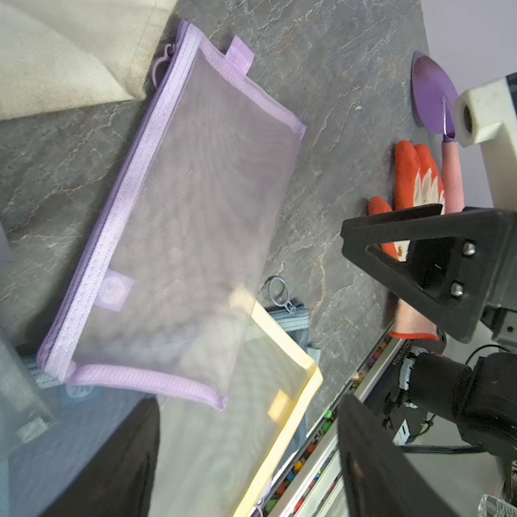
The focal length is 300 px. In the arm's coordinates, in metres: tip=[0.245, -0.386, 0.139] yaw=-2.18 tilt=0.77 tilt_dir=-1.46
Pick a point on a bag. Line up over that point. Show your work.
Bag: pixel (149, 328)
Going straight down, the gripper lands at: (130, 330)
Gap right in the image: about 0.012 m
Gap up in the image: about 0.000 m
Image right, in the arm's axes = (cos(yaw), sin(yaw)) = (cos(-2.18), sin(-2.18)) = (-0.572, -0.820)
Image up, in the arm's axes = (-sin(yaw), cos(yaw)) = (0.820, -0.572)
Move = gap right * image right + gap up * image up = 0.012 * (-0.572, -0.820) + 0.000 * (0.820, -0.572) = (-0.007, -0.010) m
Target = tip + move = (0.245, -0.386) + (-0.007, -0.010) = (0.238, -0.396) m
Distance to move = sqrt((-0.007)^2 + (-0.010)^2) = 0.012 m
Lined up already (within 0.02 m)? 0.012 < 0.02, so yes
